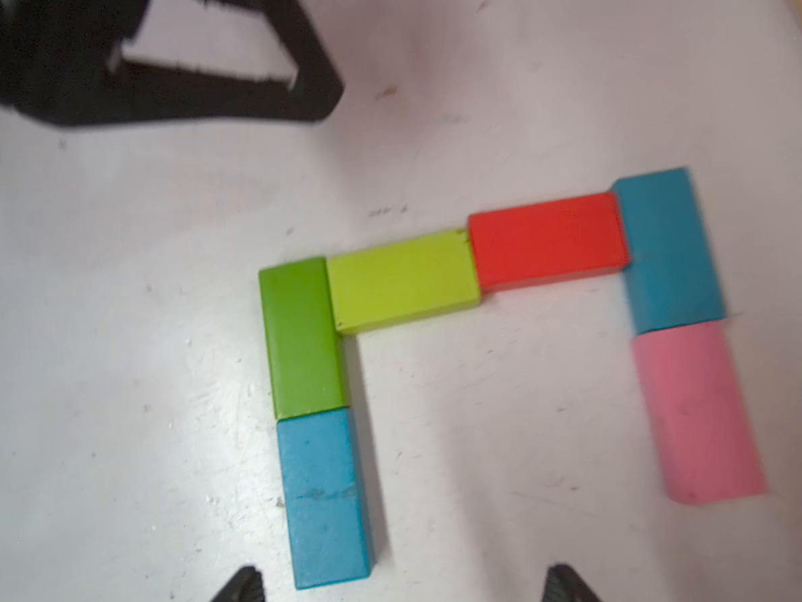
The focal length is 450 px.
Report the longest visible dimension of the green block at (401, 281). Use centimetres. -> 5.8
Let's figure out how wide the blue block at (316, 438) is. Use centimetres. -> 3.0
Let's figure out how wide the green block at (401, 281) is. Use centimetres. -> 2.9
Can you tell how far the green block at (401, 281) is from the camera? Use centimetres. -> 18.0
